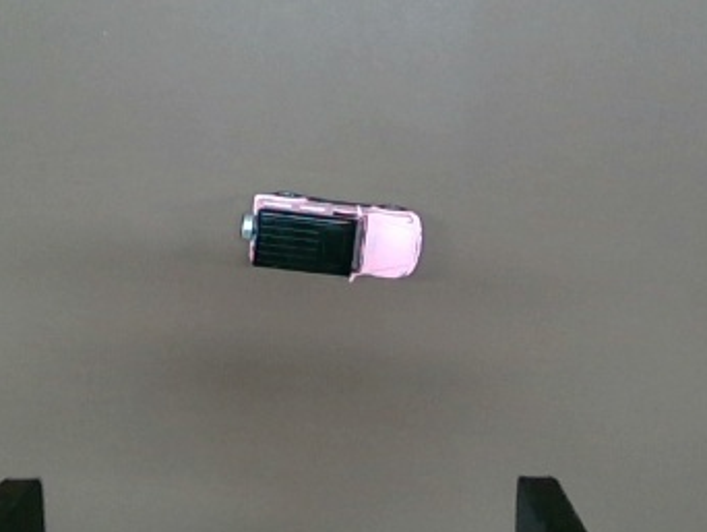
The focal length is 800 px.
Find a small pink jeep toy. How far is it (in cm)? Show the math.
Position in the image: (296, 230)
Opposite edges: (242, 225), (420, 248)
Apparent size = √((420 - 242)² + (248 - 225)²) = 179 px
Actual size ≈ 13.1 cm
Depth = focal length · actual size / apparent size = 800 · 13.1 / 179 = 58.5 cm
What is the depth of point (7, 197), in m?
0.611
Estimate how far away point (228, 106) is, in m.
0.601
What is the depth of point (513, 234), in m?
0.614
